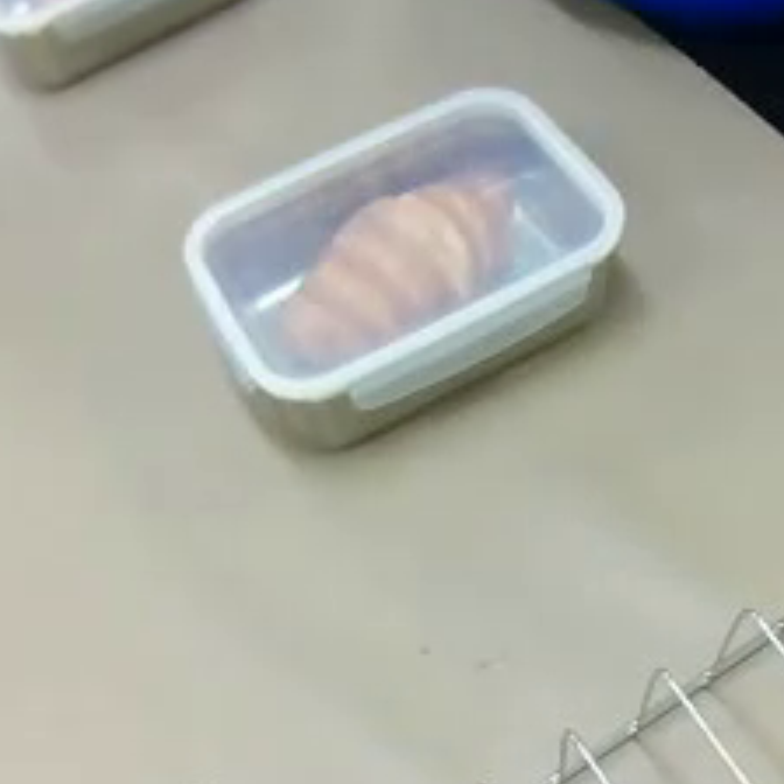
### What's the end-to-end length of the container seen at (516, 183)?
The longest measurement of the container seen at (516, 183) is around 197 millimetres.

